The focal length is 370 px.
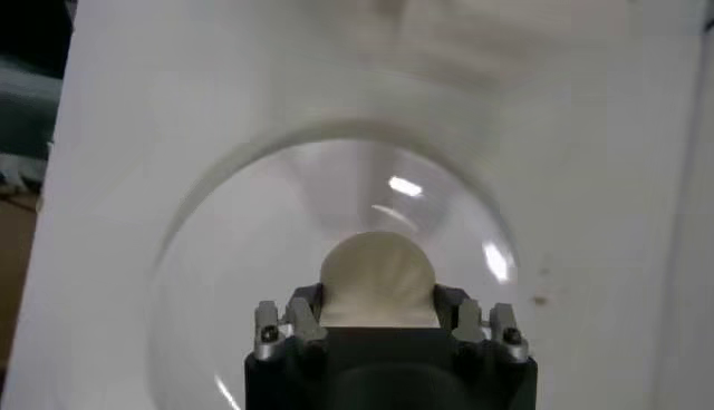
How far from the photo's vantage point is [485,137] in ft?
1.15

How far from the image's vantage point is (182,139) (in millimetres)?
305

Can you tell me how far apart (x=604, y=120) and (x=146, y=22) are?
439 mm

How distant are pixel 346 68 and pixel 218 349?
0.27 m

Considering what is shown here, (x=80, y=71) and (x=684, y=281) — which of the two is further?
(x=684, y=281)

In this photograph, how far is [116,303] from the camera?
0.30m

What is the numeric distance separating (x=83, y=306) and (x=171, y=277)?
77mm

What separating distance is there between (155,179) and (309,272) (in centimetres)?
15.0

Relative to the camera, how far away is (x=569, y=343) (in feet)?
1.22

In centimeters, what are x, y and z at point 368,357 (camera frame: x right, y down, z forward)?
(0.3, 5.9, 14.4)

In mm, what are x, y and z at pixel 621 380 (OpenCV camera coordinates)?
(277, 184, 384)

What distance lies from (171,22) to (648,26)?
1.534 feet

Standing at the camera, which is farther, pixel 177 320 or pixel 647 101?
pixel 647 101

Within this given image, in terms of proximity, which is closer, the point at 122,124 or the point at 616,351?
the point at 122,124

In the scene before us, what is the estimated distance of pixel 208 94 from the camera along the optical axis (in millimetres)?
308

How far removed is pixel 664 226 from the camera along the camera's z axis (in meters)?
0.39

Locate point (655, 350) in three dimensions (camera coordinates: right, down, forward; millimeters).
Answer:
(311, 152, 383)

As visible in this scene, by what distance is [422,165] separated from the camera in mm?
315

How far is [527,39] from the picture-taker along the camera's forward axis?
0.36m

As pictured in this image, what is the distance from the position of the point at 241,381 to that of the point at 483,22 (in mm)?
397

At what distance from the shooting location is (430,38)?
33.9cm
